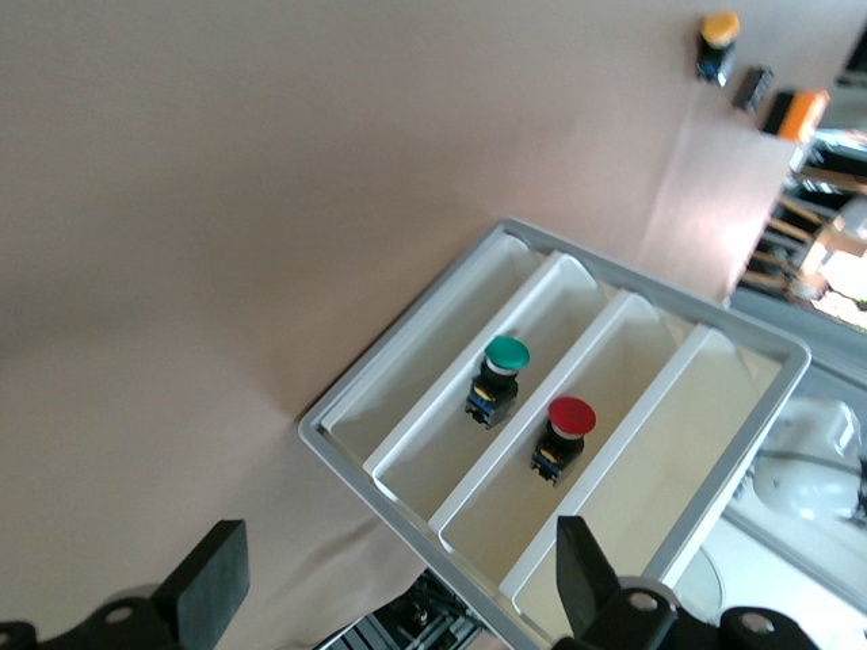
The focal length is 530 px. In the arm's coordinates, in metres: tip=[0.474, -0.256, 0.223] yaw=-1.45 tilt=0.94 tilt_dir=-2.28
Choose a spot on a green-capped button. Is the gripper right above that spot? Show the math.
Green-capped button: pixel (507, 352)
Going straight down, the gripper lands at: (132, 243)
Gap right in the image ≈ 0.208 m
Gap up in the image ≈ -0.151 m
Image right, in the arm's axes = (cos(yaw), sin(yaw)) = (cos(-1.45), sin(-1.45)) = (0.121, -0.993)
Image up, in the arm's axes = (-sin(yaw), cos(yaw)) = (0.993, 0.121)
Move = gap right × image right + gap up × image up = 0.208 × (0.121, -0.993) + (-0.151) × (0.993, 0.121) = (-0.125, -0.225) m
Target = tip + move = (0.474, -0.256) + (-0.125, -0.225) = (0.349, -0.481) m
Distance to move = √((-0.125)² + (-0.225)²) = 0.257 m
Lined up (within 0.02 m)? 0.257 ≥ 0.02, so no
